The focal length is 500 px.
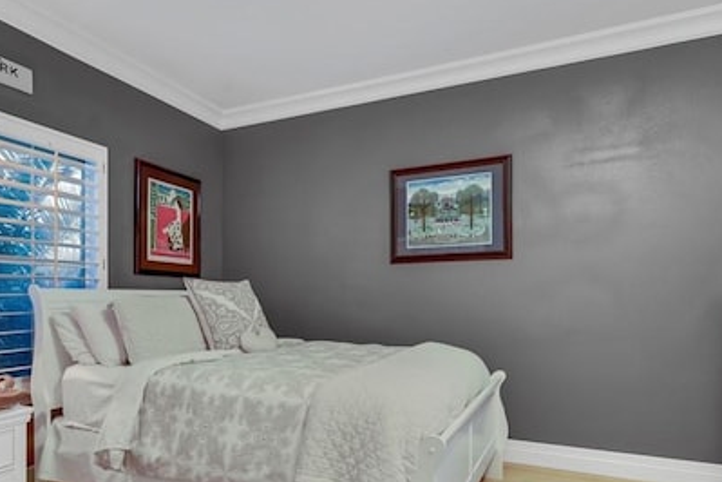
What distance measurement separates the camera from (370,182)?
376 cm

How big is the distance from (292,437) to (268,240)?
2484 millimetres

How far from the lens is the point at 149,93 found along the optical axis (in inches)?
136

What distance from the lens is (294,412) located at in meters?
1.76

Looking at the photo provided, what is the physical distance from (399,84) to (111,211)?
2155mm

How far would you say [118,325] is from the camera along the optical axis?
2441 mm

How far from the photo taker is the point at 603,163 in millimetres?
3201

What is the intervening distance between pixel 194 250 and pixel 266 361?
1.76 meters

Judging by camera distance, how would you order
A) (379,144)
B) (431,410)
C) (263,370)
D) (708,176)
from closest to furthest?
(431,410) → (263,370) → (708,176) → (379,144)

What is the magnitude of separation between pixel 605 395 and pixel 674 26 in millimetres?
2118

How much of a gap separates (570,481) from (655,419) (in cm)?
60

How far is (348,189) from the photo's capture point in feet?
12.5

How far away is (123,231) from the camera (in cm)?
318

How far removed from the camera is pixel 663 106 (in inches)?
123

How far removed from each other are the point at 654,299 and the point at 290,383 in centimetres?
228

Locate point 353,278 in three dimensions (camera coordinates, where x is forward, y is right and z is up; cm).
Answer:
(374, -7, -29)

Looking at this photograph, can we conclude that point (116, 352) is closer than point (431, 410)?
No

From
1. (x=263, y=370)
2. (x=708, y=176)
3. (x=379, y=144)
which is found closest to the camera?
(x=263, y=370)

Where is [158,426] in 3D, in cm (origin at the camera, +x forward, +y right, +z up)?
(192, -85, -78)

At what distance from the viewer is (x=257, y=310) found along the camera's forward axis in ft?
10.3

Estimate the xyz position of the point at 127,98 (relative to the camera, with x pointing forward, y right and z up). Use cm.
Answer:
(329, -158, 94)

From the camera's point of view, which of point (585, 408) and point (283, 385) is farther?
point (585, 408)

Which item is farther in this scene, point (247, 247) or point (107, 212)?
point (247, 247)
